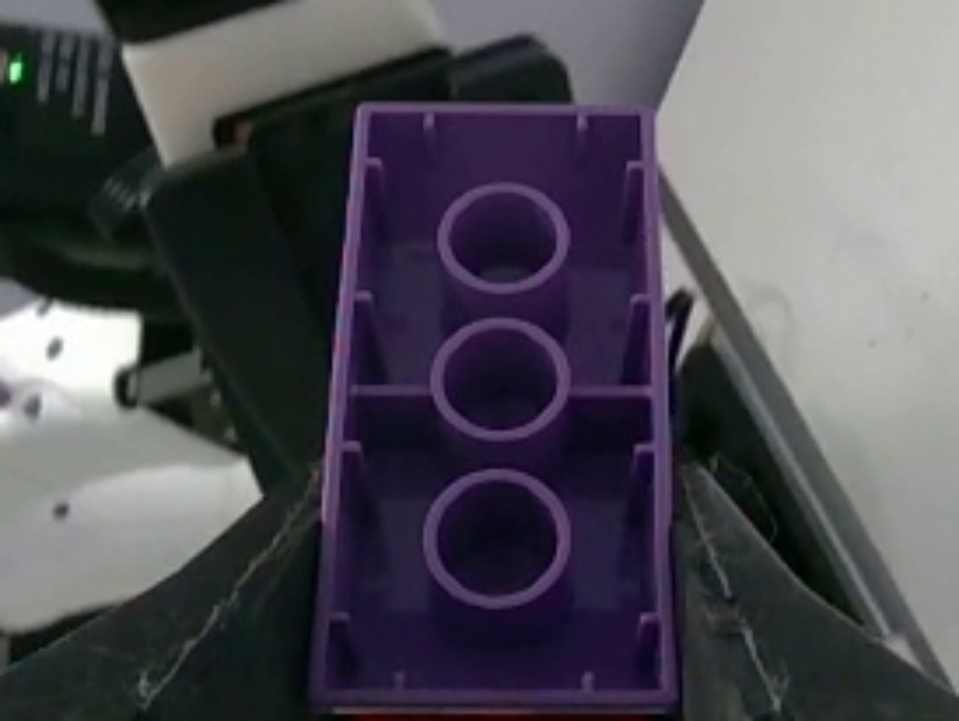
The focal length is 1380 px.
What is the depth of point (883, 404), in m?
0.559
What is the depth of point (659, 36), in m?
0.809
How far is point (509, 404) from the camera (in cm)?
13.8
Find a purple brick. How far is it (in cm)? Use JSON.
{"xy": [495, 568], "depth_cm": 13.1}
